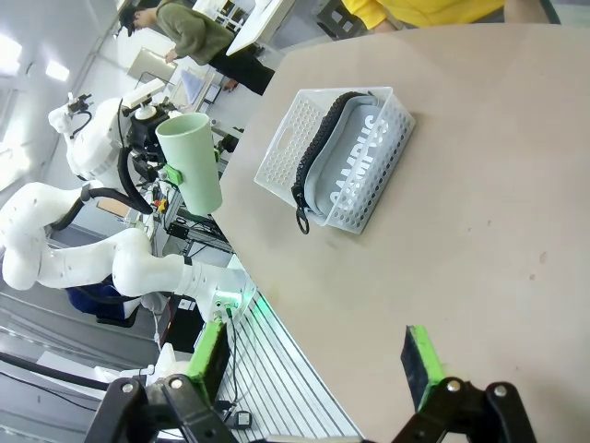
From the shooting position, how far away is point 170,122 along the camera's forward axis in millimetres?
510

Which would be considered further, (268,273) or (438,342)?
(268,273)

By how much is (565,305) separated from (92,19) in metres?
4.642

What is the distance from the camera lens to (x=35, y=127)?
9.125ft

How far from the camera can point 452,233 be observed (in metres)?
0.358

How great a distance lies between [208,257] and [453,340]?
2388 mm

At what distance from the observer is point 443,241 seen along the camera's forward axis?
36.3 centimetres

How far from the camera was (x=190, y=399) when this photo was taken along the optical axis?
3.39 inches

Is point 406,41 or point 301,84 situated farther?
point 301,84

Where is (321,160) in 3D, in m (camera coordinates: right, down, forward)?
(0.036, -0.098, 0.463)

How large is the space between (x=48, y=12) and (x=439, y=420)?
3.501 metres

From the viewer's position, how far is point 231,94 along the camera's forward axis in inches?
176.13

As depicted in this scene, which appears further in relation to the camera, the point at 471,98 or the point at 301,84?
the point at 301,84

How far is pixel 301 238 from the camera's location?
1.970ft

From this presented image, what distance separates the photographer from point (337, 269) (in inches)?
19.57

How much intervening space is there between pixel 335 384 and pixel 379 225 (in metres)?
0.229

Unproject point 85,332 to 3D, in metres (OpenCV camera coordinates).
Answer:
(-2.243, 1.102, 2.942)

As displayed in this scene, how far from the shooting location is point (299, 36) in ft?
11.083

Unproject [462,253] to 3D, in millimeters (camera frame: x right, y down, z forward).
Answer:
(186, 27, 339)

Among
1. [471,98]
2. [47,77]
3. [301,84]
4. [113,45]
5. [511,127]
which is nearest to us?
[511,127]

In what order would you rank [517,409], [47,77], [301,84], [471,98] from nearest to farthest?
[517,409] < [471,98] < [301,84] < [47,77]

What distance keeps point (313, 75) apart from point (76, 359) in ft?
11.162
